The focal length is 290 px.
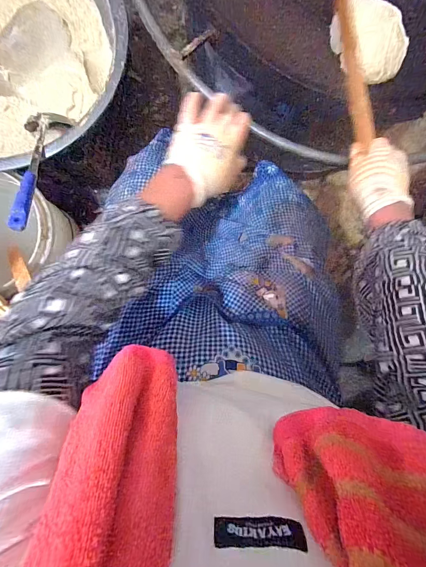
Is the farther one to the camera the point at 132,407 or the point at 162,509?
the point at 132,407

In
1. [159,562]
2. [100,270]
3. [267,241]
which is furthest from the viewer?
[267,241]

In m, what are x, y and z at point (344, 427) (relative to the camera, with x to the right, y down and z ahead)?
(0.097, 0.105, 0.215)

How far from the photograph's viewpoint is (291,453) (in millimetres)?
203

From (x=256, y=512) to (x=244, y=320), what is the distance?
0.26 meters

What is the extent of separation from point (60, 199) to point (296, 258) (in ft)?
1.61

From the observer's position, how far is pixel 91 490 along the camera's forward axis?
0.14 m

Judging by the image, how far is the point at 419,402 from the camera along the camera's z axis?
26.9cm

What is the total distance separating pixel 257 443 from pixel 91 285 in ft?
0.63

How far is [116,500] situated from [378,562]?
5.02 inches

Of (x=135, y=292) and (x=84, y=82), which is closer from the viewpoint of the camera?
(x=135, y=292)

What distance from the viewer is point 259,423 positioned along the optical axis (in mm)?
235

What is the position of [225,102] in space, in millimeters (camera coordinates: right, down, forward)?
(19, -259, 400)

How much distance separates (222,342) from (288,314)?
128 mm

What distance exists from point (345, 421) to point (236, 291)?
0.833ft

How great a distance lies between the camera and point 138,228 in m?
0.30

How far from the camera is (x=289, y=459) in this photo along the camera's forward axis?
7.88 inches

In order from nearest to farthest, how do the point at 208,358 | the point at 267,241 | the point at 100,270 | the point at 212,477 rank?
the point at 212,477
the point at 100,270
the point at 208,358
the point at 267,241

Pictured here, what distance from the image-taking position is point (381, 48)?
390 mm

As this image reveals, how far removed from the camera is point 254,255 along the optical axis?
0.49 meters

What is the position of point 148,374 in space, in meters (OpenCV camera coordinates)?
(-0.045, 0.064, 0.209)

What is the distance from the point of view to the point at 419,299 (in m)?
0.31

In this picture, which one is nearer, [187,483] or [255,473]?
[187,483]
